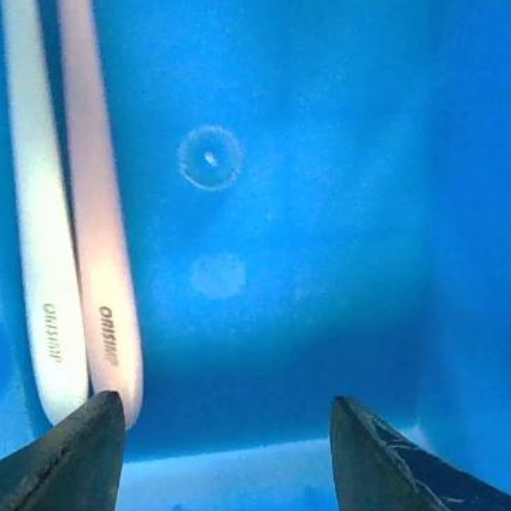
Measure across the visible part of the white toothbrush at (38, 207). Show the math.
Physical span ≈ 1.3 cm
Endpoints: (19, 210), (67, 205)
Span in pixels = √((67 - 19)² + (210 - 205)²) = 48 px
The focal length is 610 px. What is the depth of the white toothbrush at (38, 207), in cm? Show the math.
Distance from the camera = focal length × physical span / span in pixels = 610 × 1.3 / 48 = 16.5 cm
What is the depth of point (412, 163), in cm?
17.7
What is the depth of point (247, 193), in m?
0.173
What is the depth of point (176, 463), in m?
0.207
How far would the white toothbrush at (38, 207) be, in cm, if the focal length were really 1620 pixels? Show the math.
Distance from the camera = focal length × physical span / span in pixels = 1620 × 1.3 / 48 = 43.9 cm
